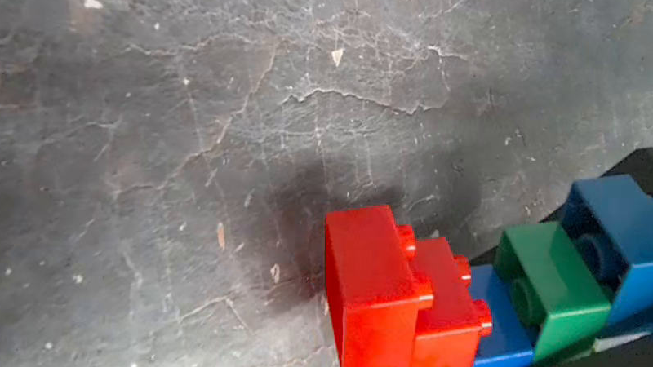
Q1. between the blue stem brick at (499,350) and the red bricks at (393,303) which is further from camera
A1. the blue stem brick

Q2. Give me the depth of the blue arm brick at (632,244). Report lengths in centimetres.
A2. about 15.7 centimetres

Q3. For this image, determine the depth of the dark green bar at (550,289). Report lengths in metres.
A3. about 0.160 metres

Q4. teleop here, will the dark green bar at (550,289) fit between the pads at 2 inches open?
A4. yes

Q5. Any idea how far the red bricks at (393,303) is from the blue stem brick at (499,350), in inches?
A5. about 1.8 inches

